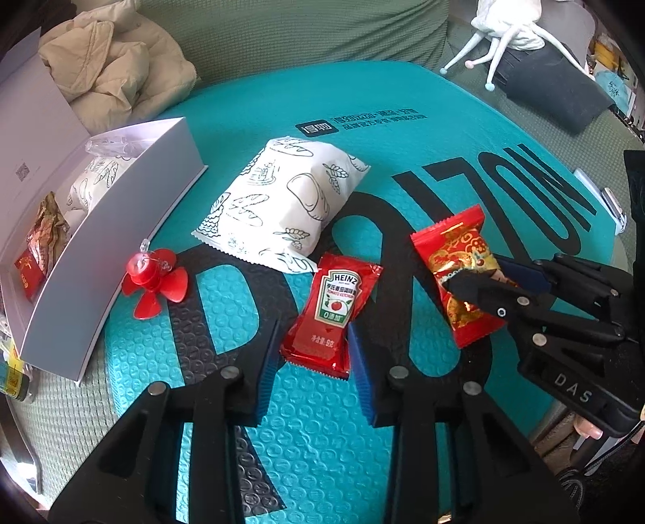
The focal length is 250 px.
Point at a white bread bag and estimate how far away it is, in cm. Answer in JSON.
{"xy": [282, 206], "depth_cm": 12.7}
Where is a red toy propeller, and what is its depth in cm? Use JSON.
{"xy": [155, 278], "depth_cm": 13.3}
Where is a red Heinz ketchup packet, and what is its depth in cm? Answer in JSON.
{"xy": [335, 298], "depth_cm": 13.5}
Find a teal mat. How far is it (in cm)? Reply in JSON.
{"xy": [403, 121], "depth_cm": 26.9}
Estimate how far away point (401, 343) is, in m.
0.128
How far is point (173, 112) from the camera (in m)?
0.320
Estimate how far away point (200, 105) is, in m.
0.320
